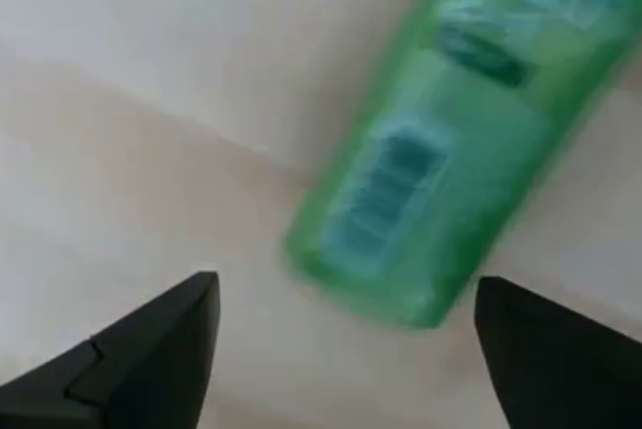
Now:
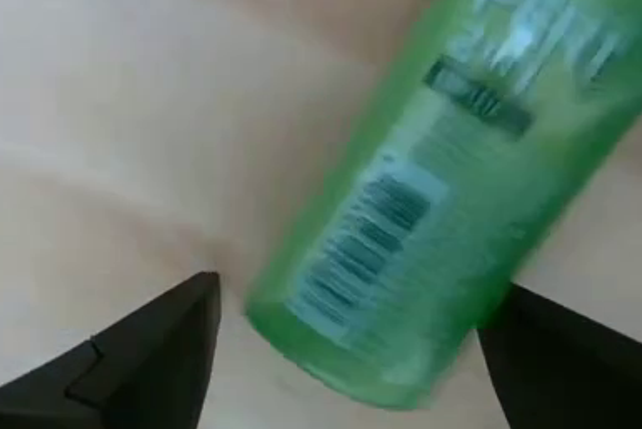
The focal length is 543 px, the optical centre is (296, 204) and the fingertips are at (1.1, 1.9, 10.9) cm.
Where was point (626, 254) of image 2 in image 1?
[631, 178]
